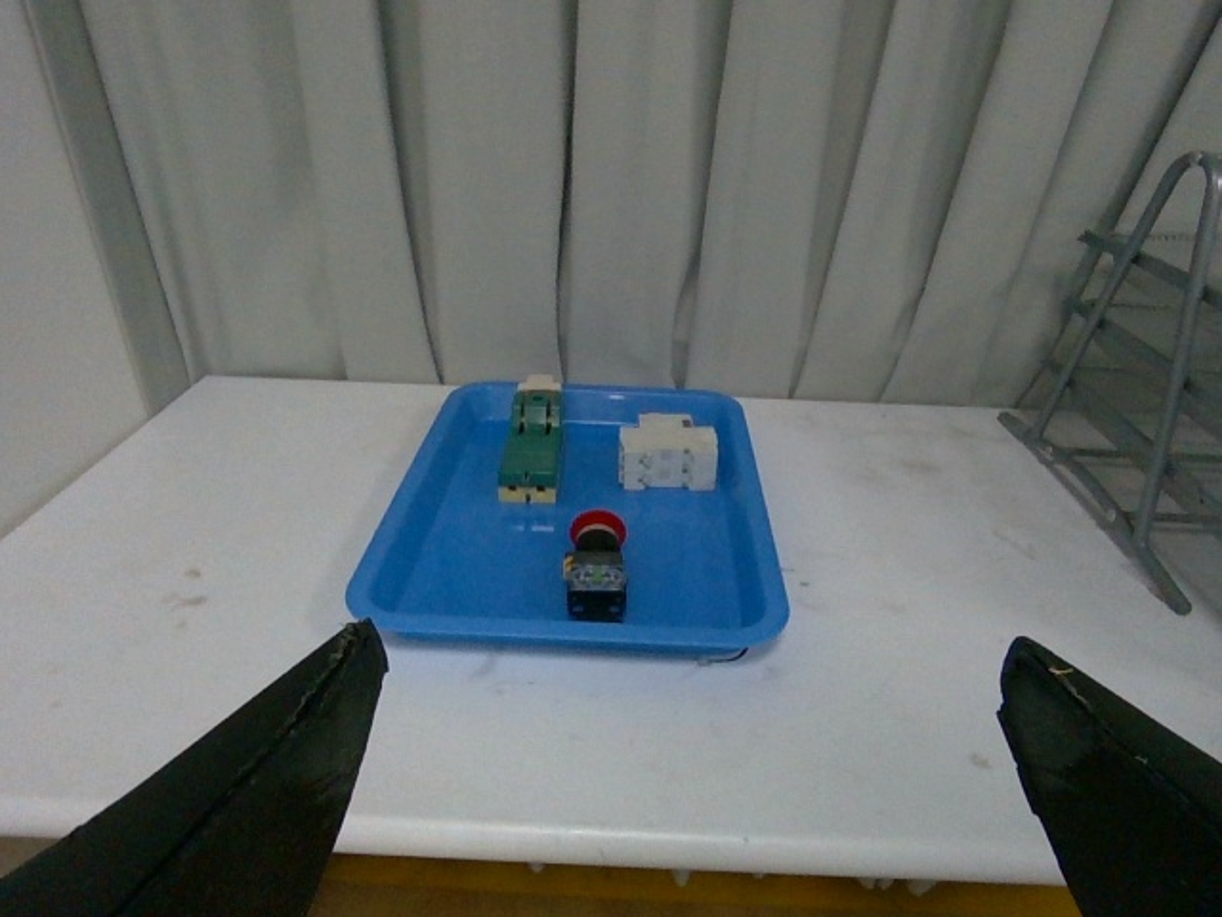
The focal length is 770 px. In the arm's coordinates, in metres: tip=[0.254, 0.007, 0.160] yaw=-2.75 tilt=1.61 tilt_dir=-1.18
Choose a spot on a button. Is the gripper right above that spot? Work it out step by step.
Button: at (598, 568)
Spot straight below the gripper: below the picture
Gap right in the picture ≈ -0.008 m
Gap up in the picture ≈ 0.308 m
Picture right, in the arm's axes = (cos(yaw), sin(yaw)) = (cos(-2.75), sin(-2.75)) = (-0.924, -0.382)
Picture up, in the arm's axes = (-sin(yaw), cos(yaw)) = (0.382, -0.924)
Move = gap right · picture right + gap up · picture up = -0.008 · (-0.924, -0.382) + 0.308 · (0.382, -0.924) = (0.125, -0.282) m
New position = tip + move = (0.254, 0.007) + (0.125, -0.282) = (0.379, -0.275) m
Distance to move = √(0.125² + (-0.282)²) = 0.308 m
Lined up (within 0.02 m)? 0.308 ≥ 0.02, so no
